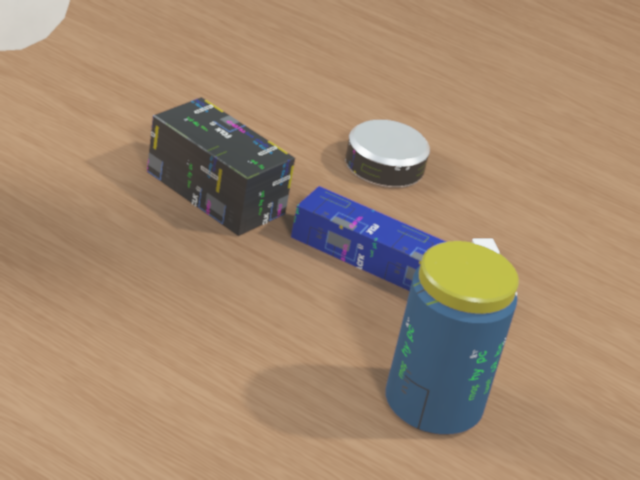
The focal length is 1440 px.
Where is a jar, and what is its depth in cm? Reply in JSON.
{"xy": [452, 337], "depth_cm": 112.5}
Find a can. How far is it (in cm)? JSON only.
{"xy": [387, 153], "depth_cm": 147.1}
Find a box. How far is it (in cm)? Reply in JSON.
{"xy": [361, 236], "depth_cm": 134.2}
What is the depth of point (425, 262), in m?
1.136
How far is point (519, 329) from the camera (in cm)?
132.6
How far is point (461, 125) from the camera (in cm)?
161.2
